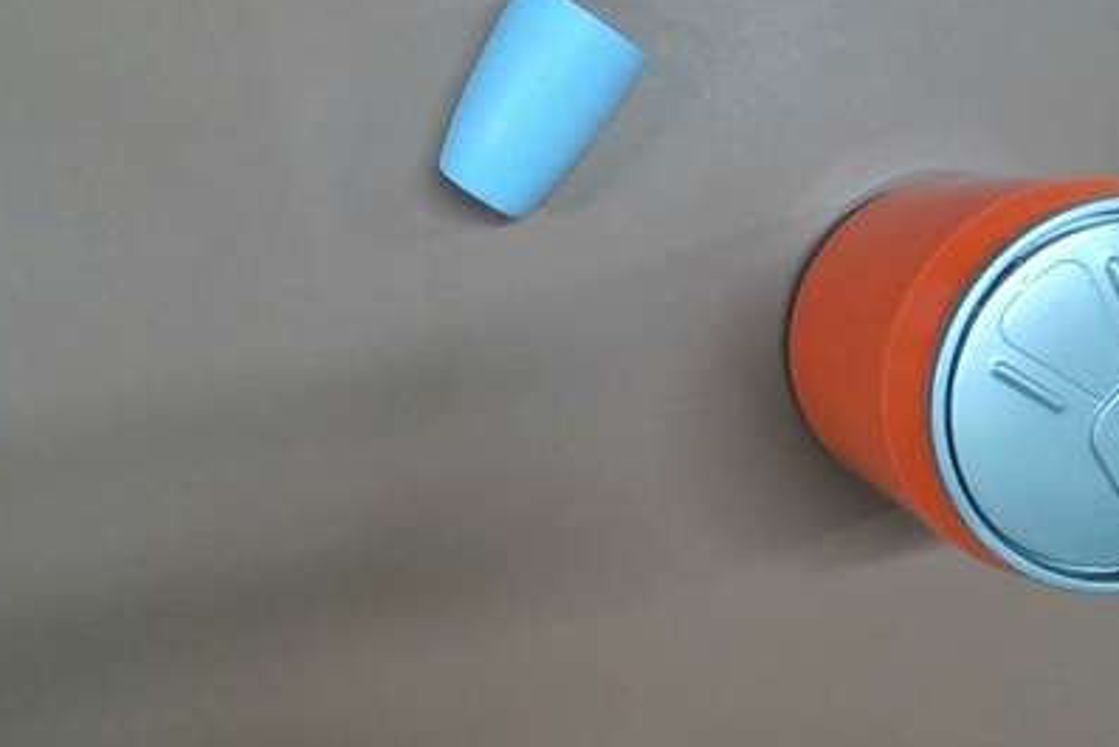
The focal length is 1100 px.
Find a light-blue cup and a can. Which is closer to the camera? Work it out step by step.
Light-blue cup: at (551, 80), depth ≈ 54.7 cm
Can: at (1064, 365), depth ≈ 43.9 cm
Depths: 43.9 < 54.7
Closer to the camera: can
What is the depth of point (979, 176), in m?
0.63
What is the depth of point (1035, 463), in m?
0.45
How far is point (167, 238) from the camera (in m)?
0.60
